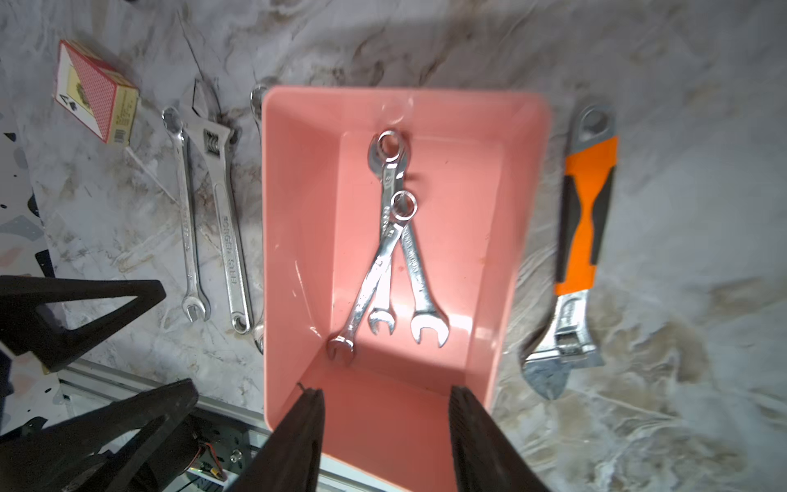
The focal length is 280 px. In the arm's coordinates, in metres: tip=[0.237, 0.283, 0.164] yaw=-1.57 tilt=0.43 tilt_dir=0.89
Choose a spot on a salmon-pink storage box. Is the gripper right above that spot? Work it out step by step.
Salmon-pink storage box: pixel (476, 135)
Spot straight below the gripper: (448, 276)
Offset right in the image ≈ 0.016 m
Offset up in the image ≈ 0.102 m
Image right, in the arm's axes = (cos(yaw), sin(yaw)) = (cos(-1.57), sin(-1.57)) = (0.001, -1.000)
Image up, in the arm's axes = (-sin(yaw), cos(yaw)) = (1.000, 0.001)
Move = offset right × image right + offset up × image up = 0.016 × (0.001, -1.000) + 0.102 × (1.000, 0.001) = (0.102, -0.016) m
New position = tip + move = (0.237, 0.283) + (0.102, -0.016) = (0.339, 0.267) m
Length of the move = √(0.102² + (-0.016)²) = 0.103 m
Lined up (within 0.02 m)? 0.103 ≥ 0.02, so no
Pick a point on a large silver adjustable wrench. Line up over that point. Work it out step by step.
Large silver adjustable wrench: pixel (209, 134)
Spot straight below the gripper: (448, 276)
Offset right in the image ≈ -0.237 m
Offset up in the image ≈ 0.113 m
Image right, in the arm's axes = (cos(yaw), sin(yaw)) = (cos(-1.57), sin(-1.57)) = (0.001, -1.000)
Image up, in the arm's axes = (-sin(yaw), cos(yaw)) = (1.000, 0.001)
Move = offset right × image right + offset up × image up = -0.237 × (0.001, -1.000) + 0.113 × (1.000, 0.001) = (0.113, 0.237) m
New position = tip + move = (0.237, 0.283) + (0.113, 0.237) = (0.350, 0.520) m
Length of the move = √(0.113² + 0.237²) = 0.263 m
Lined up already (within 0.02 m)? 0.263 ≥ 0.02, so no
